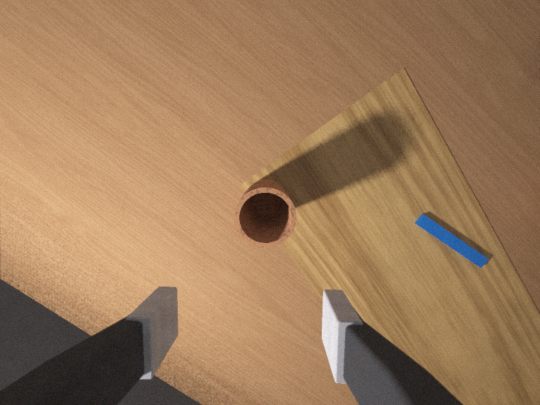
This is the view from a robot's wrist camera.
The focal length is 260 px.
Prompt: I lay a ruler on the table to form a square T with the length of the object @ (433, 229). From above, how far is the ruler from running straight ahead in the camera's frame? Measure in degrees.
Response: approx. 33 degrees

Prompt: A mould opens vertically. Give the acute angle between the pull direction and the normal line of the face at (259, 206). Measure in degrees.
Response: approx. 0 degrees

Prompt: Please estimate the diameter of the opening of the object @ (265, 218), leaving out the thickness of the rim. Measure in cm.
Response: approx. 4.2 cm

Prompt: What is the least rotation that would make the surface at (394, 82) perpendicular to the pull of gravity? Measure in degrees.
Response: approx. 0 degrees

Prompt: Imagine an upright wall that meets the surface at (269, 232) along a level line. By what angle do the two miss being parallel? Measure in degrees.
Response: approx. 2 degrees

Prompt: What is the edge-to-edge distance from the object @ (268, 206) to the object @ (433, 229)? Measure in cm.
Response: approx. 14.8 cm

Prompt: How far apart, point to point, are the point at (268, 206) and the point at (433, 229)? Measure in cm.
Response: approx. 18.7 cm

